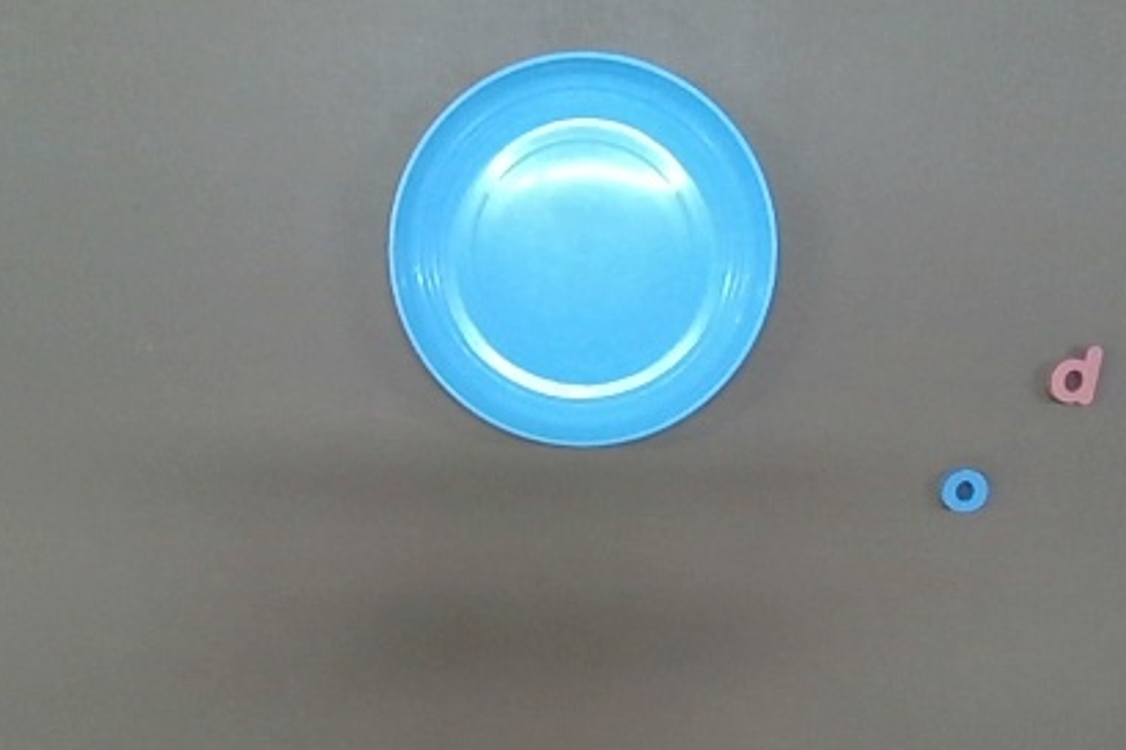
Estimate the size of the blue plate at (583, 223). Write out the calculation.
True size ≈ 19.8 cm
Edges: (583, 53), (583, 443)
Size in the image = 443 − 53 = 390 px
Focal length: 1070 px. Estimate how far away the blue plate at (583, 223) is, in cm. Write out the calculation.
Depth = focal length × true size / size in the image = 1070 × 19.8 / 390 = 54.3 cm
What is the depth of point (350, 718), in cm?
62.1
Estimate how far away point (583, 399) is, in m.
0.572
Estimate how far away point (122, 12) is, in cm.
53.8
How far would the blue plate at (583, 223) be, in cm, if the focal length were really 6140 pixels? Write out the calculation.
Depth = focal length × true size / size in the image = 6140 × 19.8 / 390 = 311.7 cm
